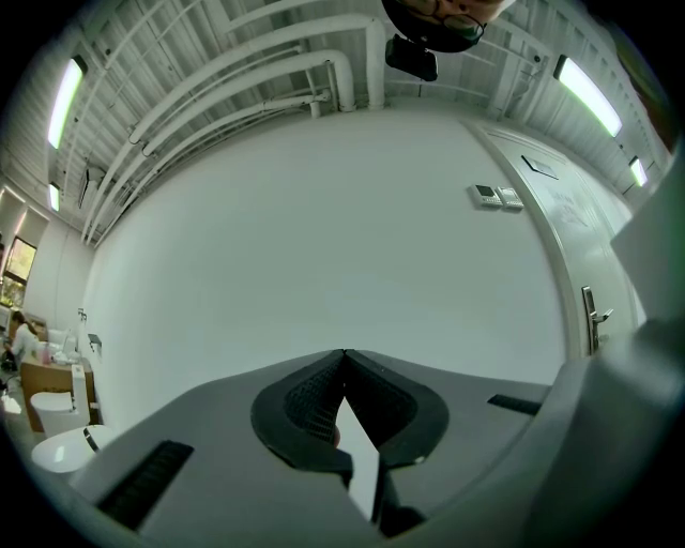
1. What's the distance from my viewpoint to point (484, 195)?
Maybe 15.2 inches.
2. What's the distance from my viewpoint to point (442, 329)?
Maybe 11.5 inches.
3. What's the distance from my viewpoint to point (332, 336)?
Maybe 12.5 inches.
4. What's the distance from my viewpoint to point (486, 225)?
Maybe 14.2 inches.
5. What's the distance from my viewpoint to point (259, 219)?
Maybe 18.3 inches.
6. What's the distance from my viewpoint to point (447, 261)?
Maybe 13.3 inches.
